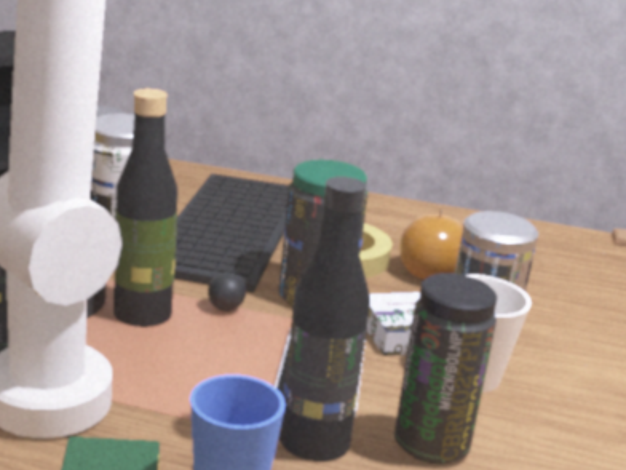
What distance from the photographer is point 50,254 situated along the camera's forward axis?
2.417 feet

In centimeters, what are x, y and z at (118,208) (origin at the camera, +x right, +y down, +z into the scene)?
(-18.6, -2.5, 94.4)

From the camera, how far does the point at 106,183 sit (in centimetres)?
107.3

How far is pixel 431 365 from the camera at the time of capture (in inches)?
31.28

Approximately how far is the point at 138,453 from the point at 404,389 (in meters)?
0.226

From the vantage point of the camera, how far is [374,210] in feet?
4.359

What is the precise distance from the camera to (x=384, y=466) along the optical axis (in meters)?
0.824

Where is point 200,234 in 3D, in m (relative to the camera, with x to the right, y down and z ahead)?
(-0.132, -0.001, 1.162)

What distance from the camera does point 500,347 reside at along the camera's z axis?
919mm

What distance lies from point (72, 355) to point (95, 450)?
100 millimetres

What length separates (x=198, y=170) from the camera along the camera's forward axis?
4.596ft

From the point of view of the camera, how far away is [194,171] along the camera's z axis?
1393mm

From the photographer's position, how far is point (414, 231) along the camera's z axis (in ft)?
3.683

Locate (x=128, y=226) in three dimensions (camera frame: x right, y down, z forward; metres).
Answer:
(-0.176, -0.008, 0.942)
